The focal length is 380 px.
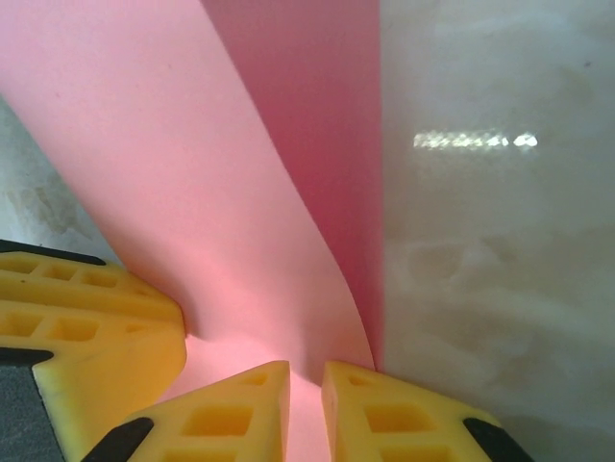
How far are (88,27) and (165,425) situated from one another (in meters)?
0.104

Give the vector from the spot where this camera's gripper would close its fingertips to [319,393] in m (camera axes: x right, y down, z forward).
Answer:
(0.002, 0.005, 0.002)

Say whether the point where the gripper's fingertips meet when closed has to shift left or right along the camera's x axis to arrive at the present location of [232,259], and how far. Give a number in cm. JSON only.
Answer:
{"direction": "left", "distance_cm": 2.0}

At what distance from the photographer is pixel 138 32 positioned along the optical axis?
0.308 feet

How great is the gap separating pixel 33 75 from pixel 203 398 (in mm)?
123

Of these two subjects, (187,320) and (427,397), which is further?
(187,320)

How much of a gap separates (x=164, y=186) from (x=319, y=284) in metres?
0.053

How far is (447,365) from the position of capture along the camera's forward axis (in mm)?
72

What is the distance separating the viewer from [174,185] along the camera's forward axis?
10.2 centimetres

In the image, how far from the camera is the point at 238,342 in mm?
112

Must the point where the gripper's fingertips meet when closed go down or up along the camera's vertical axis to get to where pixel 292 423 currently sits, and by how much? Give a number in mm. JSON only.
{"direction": "down", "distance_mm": 18}

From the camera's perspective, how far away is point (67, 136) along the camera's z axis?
127mm

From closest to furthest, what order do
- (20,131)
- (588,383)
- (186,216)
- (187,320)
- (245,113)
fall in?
1. (588,383)
2. (245,113)
3. (186,216)
4. (187,320)
5. (20,131)

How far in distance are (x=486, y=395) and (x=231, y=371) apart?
3.10 inches

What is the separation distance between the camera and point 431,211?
0.066 meters

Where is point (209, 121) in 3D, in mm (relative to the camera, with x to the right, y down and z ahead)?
(-23, -26, 88)

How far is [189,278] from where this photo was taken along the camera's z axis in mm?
114

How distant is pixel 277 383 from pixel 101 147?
0.092 m

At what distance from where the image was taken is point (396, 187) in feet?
0.225

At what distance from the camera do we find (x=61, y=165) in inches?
5.46

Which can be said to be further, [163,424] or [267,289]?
[267,289]

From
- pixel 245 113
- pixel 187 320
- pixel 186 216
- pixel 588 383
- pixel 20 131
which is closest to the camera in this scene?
pixel 588 383

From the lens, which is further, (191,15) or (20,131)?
(20,131)

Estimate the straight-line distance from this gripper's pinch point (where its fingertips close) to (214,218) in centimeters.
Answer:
4.7

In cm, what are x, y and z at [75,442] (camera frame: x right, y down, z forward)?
(-4.9, 4.3, 7.8)

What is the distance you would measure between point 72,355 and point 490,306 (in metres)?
0.086

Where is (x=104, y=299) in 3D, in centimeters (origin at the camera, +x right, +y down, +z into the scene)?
(-6.0, 1.9, 11.1)
